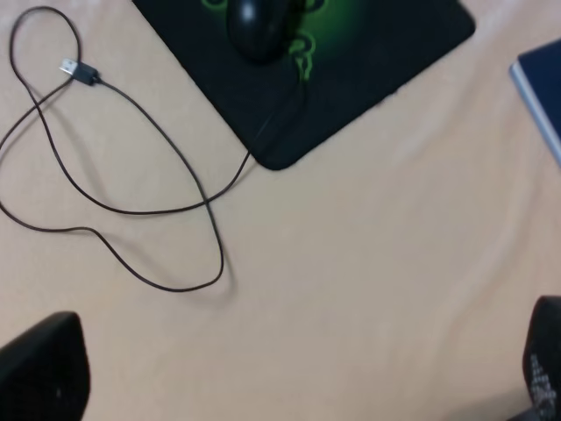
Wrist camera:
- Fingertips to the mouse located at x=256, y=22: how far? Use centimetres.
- ~37.7 cm
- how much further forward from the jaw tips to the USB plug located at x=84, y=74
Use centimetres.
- ~37.2 cm
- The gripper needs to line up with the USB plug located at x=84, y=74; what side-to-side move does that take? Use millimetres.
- Left by 174 mm
